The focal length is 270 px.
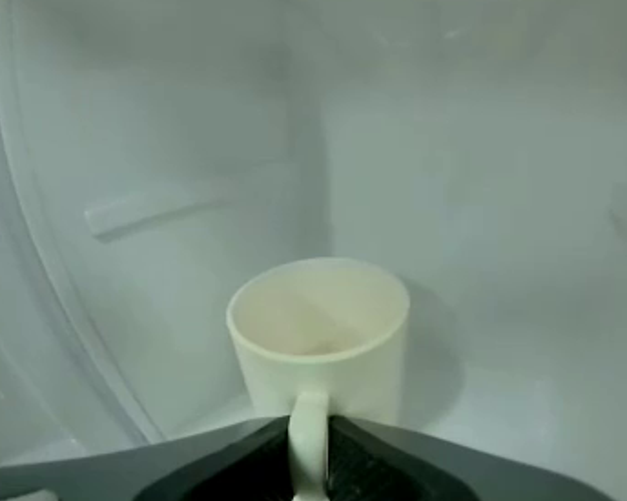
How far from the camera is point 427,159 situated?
30.1 cm

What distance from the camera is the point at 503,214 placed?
0.844ft

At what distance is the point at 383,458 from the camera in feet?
0.215

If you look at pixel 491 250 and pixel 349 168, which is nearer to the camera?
pixel 491 250

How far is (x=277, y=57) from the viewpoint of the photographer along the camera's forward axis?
1.294ft

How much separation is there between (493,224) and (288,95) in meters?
0.339

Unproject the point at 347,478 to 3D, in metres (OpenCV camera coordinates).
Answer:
(0.012, 0.079, 0.077)

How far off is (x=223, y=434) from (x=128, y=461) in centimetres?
3.3

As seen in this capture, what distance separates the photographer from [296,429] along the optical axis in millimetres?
89

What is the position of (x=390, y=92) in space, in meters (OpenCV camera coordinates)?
(0.093, -0.195, 0.312)

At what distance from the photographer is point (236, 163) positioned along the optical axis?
377mm

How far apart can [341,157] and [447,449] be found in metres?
0.359

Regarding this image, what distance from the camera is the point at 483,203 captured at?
0.269m

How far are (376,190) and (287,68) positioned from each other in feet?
0.802

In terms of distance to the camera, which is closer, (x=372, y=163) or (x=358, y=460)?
(x=358, y=460)

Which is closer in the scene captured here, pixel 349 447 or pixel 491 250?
pixel 349 447

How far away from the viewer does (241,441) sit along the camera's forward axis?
7.5 cm
